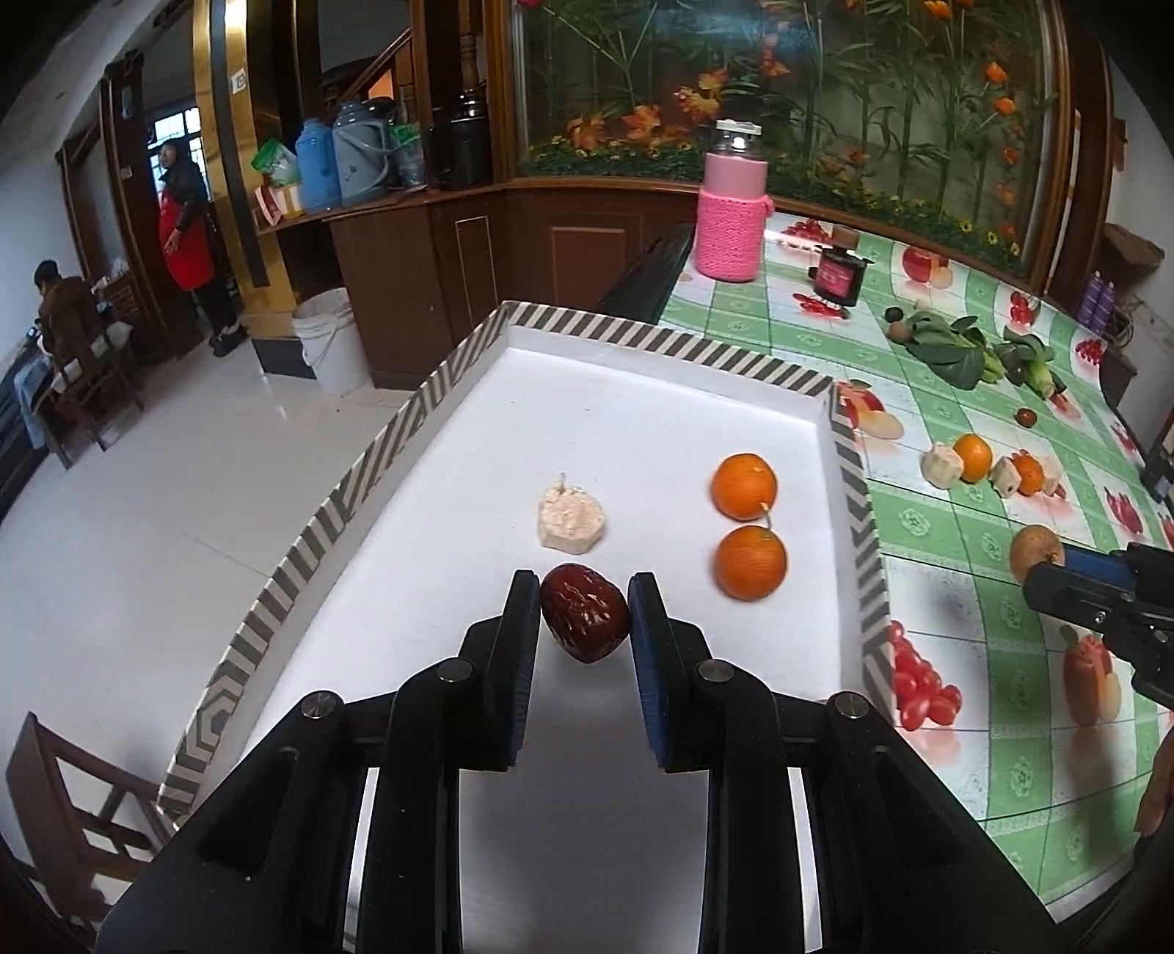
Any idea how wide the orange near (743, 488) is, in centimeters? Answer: 3.2cm.
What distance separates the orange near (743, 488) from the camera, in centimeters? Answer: 20.0cm.
